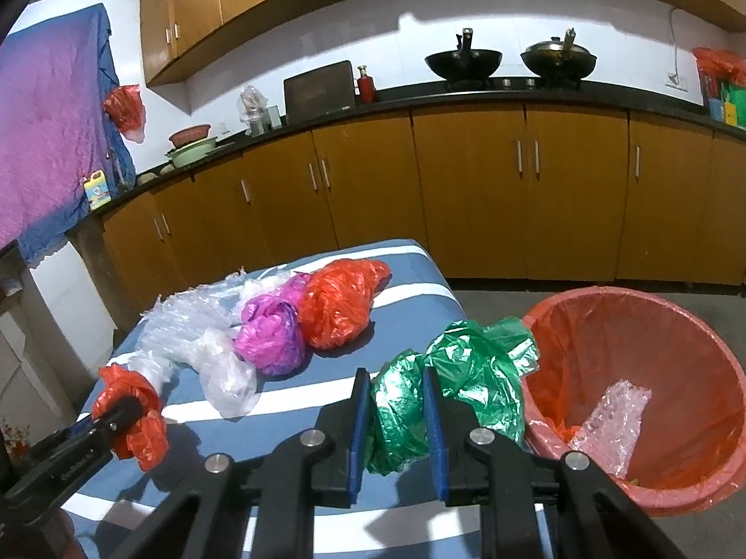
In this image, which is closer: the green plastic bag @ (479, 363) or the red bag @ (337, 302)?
the green plastic bag
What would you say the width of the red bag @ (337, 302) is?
2.8in
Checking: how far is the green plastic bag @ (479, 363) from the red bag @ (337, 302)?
7.9in
